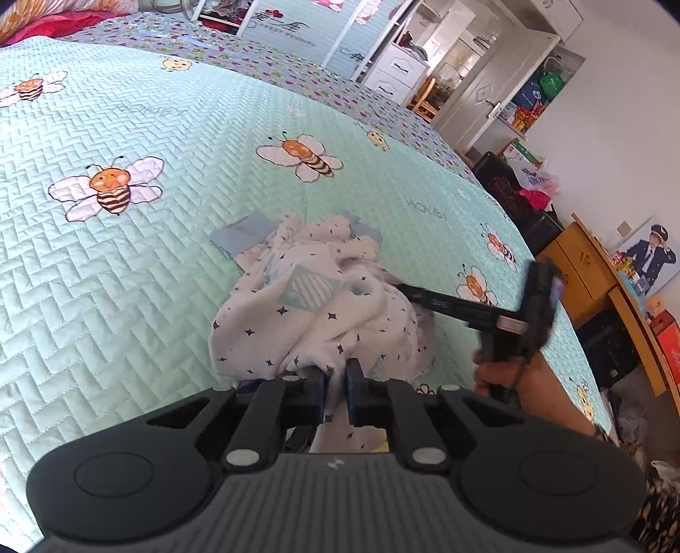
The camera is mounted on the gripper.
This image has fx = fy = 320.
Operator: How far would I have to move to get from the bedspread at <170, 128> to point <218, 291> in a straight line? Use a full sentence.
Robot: The real-world distance between the bedspread at <170, 128> and point <218, 291> is approximately 303mm.
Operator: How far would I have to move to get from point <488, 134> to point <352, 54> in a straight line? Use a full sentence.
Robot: The real-world distance between point <488, 134> and point <352, 54> is approximately 1399mm.
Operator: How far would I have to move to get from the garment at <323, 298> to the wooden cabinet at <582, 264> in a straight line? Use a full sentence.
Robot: The real-world distance between the garment at <323, 298> and the wooden cabinet at <582, 264> is approximately 1618mm.
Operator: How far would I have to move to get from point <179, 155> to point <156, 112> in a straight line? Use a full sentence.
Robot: The real-world distance between point <179, 155> and point <156, 112> is approximately 140mm.
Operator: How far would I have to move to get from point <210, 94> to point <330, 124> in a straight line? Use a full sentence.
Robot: The real-world distance between point <210, 94> and point <330, 124> is approximately 304mm.
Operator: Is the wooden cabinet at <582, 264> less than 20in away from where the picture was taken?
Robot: No
